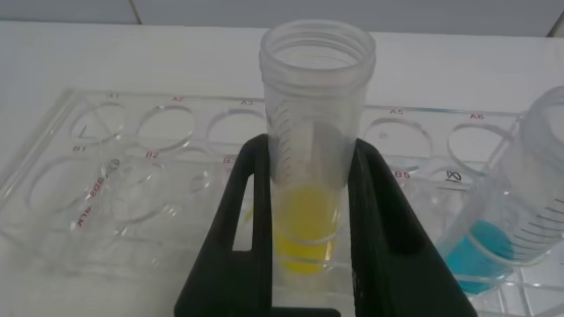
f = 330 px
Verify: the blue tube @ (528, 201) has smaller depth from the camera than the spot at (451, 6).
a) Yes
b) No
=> a
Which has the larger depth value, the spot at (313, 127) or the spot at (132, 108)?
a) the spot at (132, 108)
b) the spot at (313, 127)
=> a
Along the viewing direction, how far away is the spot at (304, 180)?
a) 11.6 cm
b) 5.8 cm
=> a
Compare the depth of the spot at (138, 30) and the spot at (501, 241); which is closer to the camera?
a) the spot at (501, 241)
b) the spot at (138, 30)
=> a
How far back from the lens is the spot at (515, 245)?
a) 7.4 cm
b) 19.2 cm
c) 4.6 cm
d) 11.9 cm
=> d
